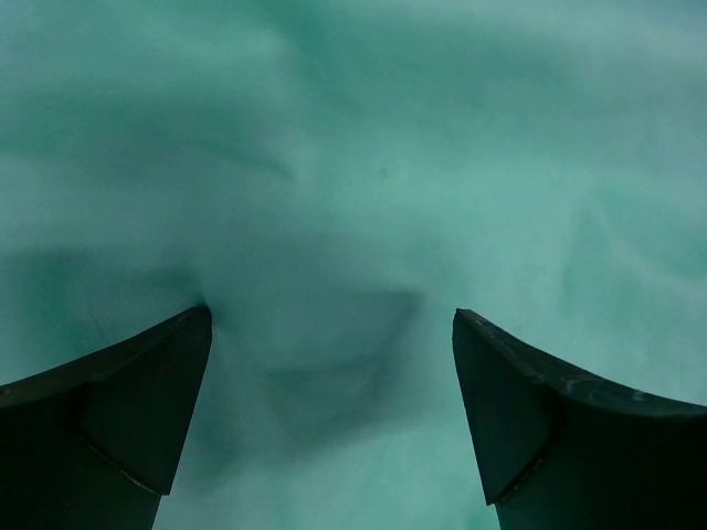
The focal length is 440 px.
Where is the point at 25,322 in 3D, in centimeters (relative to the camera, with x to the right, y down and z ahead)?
(-9.9, 1.7, 13.3)

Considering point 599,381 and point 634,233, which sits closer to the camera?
point 599,381

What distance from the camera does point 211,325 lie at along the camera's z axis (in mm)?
150

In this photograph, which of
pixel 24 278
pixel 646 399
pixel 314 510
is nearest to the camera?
pixel 646 399

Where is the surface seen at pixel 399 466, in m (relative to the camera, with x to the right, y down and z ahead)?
(0.024, 0.087, 0.190)

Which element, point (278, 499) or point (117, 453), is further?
point (278, 499)

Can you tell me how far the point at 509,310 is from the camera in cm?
18.5

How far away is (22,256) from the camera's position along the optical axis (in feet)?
0.417

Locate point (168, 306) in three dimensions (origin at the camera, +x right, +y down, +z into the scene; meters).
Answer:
(-0.059, 0.012, 0.144)

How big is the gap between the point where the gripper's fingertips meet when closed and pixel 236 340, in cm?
3.7

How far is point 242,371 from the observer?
164 mm

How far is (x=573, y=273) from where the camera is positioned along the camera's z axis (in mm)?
189

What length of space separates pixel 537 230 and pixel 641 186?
5.3cm

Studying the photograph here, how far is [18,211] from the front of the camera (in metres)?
0.123

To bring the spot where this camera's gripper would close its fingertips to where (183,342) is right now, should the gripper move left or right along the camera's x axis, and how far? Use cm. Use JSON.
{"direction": "left", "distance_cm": 4.2}

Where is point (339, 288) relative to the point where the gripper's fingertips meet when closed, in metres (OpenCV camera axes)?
(0.003, -0.010, 0.012)

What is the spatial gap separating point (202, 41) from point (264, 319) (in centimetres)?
9.1

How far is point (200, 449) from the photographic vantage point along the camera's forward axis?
0.168 metres

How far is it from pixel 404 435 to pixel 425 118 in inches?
5.11

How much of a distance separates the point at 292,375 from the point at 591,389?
116mm

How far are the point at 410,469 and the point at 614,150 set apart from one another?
160 millimetres

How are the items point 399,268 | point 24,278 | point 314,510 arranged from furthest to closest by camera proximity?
point 314,510, point 399,268, point 24,278

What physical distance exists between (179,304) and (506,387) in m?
0.104

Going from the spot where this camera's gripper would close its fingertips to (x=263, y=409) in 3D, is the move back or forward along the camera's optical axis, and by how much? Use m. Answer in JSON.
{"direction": "forward", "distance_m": 0.023}

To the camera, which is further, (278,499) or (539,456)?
(278,499)

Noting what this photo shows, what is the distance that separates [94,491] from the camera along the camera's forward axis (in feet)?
0.272

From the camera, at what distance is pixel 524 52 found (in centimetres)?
15.2
